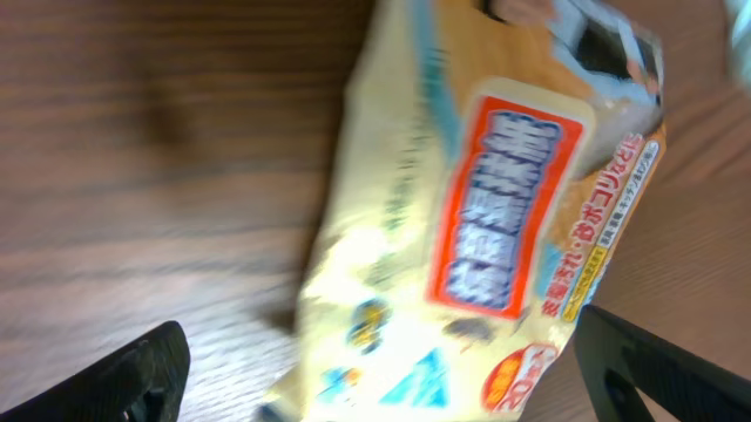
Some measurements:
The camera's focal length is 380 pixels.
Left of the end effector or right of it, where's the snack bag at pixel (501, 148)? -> right
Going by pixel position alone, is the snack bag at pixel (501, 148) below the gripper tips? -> no
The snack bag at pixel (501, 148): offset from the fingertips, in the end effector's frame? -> right 49 mm, then up 32 mm, then forward 70 mm
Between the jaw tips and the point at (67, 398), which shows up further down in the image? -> the point at (67, 398)
